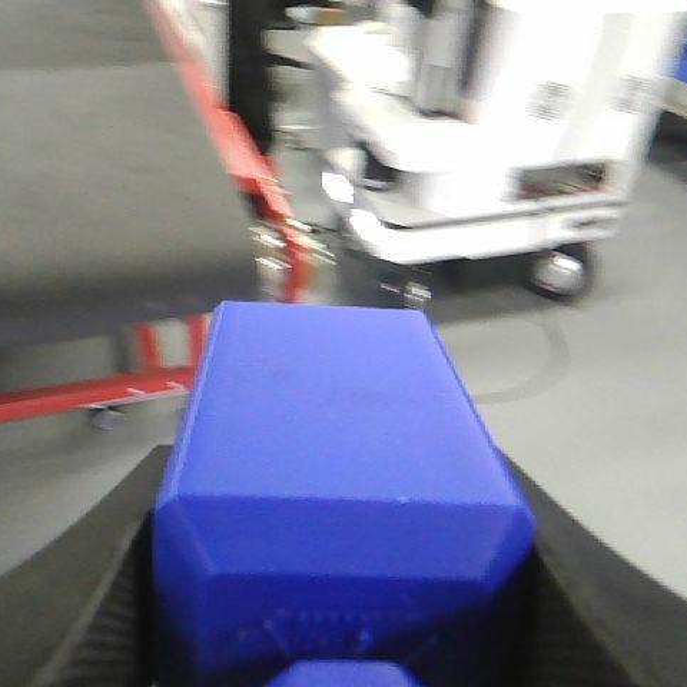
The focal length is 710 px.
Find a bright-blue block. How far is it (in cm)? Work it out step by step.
Position in the image: (341, 511)
Opposite edges: (159, 493), (518, 493)
Apparent size = 518 - 159 = 359 px
Real size ≈ 4.5 cm
Distance = focal length * real size / apparent size = 710 * 4.5 / 359 = 8.9 cm
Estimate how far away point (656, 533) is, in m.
1.434
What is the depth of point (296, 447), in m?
0.093
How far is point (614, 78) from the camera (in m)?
1.712
